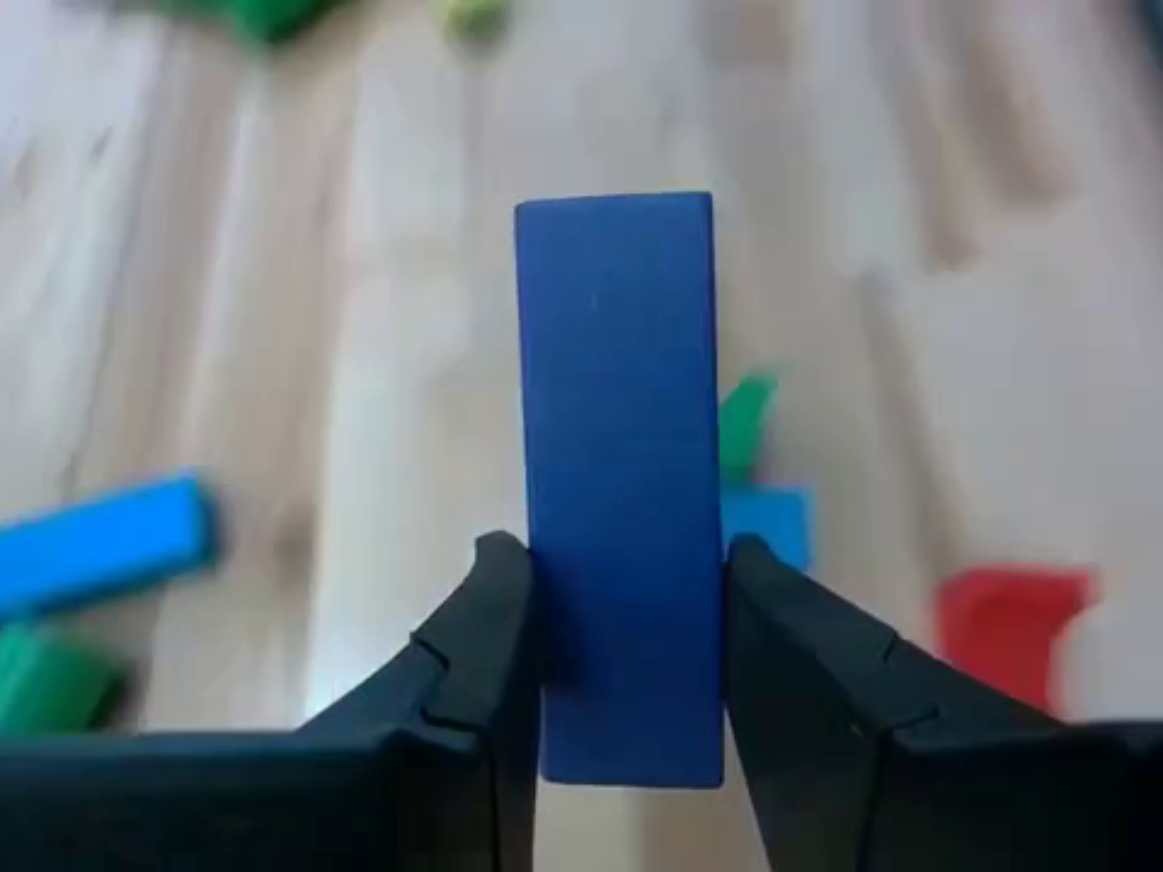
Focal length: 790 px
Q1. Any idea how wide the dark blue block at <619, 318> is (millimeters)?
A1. Approximately 23 millimetres

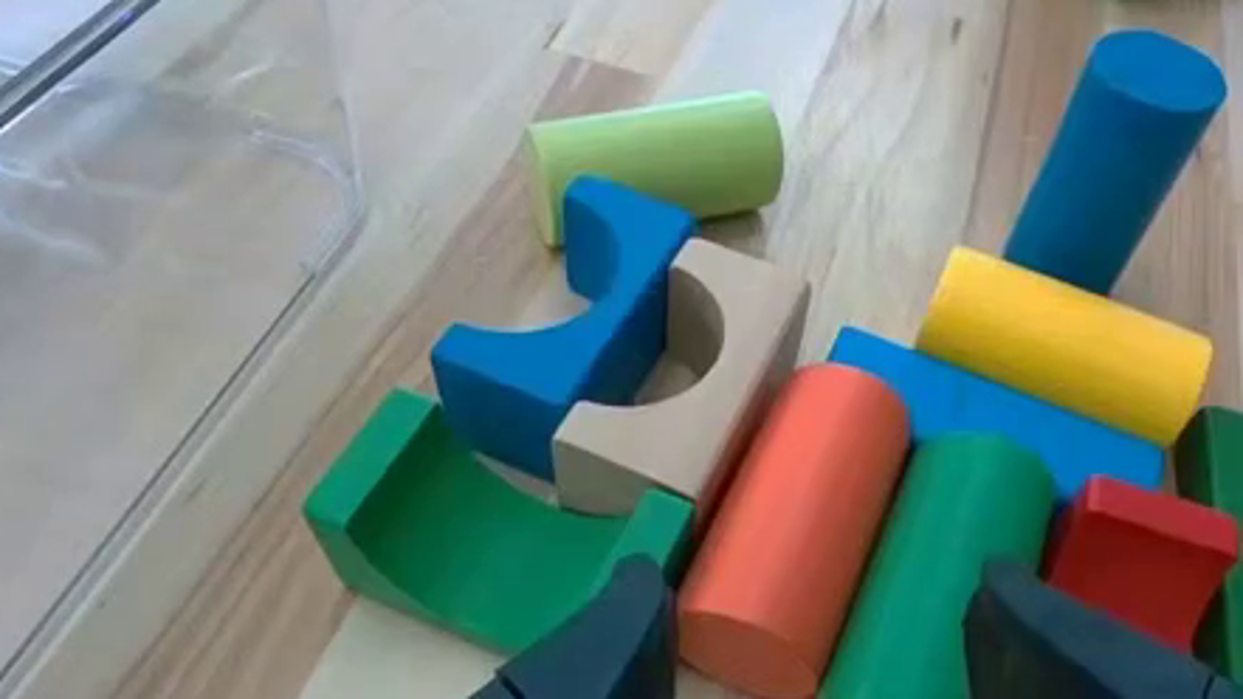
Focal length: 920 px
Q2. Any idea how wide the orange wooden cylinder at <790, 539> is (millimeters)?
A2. Approximately 27 millimetres

